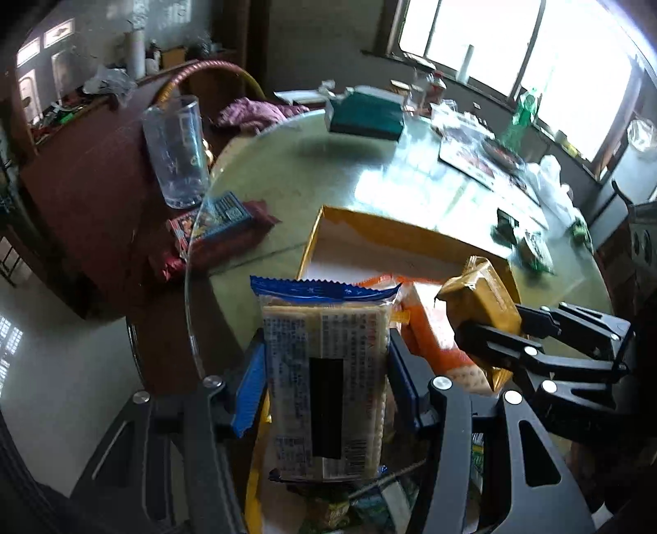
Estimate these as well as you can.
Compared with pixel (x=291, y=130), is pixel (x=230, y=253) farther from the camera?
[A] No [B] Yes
[A]
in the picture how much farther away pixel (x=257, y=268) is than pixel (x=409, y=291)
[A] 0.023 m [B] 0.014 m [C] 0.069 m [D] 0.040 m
[C]
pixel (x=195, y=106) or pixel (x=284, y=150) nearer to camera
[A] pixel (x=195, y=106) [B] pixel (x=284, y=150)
[A]
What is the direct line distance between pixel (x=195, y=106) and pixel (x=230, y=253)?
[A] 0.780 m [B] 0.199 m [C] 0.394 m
[B]
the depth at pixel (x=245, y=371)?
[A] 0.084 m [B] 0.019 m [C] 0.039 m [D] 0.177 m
[A]
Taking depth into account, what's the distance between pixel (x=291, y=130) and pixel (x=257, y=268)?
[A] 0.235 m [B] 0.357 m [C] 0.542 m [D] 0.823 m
[B]
